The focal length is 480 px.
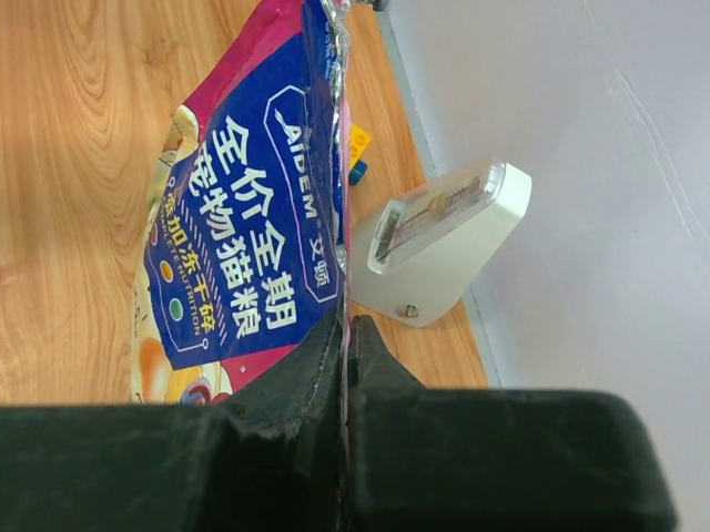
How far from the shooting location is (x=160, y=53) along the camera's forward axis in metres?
0.485

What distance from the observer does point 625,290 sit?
1.218 feet

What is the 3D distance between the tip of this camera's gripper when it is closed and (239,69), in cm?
9.7

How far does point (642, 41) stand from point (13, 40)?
20.86 inches

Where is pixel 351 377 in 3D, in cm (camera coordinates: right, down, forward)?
(-0.1, 2.2, 9.3)

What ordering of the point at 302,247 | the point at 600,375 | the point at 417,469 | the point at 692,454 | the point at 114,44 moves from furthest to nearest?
the point at 114,44 > the point at 600,375 > the point at 692,454 > the point at 302,247 > the point at 417,469

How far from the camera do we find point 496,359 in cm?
51.6

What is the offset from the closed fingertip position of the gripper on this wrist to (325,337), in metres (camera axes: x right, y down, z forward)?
(-0.005, 0.000, -0.034)

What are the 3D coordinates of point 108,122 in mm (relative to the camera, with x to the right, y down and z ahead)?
(-227, -133, 442)

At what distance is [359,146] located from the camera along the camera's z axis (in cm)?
43.0

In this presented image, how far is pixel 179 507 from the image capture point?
33mm

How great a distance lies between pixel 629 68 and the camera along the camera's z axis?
1.143 ft

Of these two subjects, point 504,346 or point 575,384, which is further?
point 504,346

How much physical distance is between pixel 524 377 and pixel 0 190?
0.504 metres

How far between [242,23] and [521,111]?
0.323 metres

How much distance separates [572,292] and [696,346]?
0.107 metres

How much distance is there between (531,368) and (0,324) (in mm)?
461

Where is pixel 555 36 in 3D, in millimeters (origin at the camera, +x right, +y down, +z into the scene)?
(174, -200, 405)

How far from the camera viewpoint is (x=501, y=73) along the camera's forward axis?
1.530 ft

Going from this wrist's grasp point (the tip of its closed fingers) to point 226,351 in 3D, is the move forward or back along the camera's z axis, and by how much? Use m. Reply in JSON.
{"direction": "forward", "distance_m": 0.046}

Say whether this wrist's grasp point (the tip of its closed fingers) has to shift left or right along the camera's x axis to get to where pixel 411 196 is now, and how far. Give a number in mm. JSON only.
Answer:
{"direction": "right", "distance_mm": 51}

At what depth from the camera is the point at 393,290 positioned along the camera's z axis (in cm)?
43.7

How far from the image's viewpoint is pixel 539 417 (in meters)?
0.033

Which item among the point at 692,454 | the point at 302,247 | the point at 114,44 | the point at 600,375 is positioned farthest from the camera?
the point at 114,44

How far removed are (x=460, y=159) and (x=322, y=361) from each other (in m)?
0.478

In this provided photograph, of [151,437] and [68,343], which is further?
[68,343]
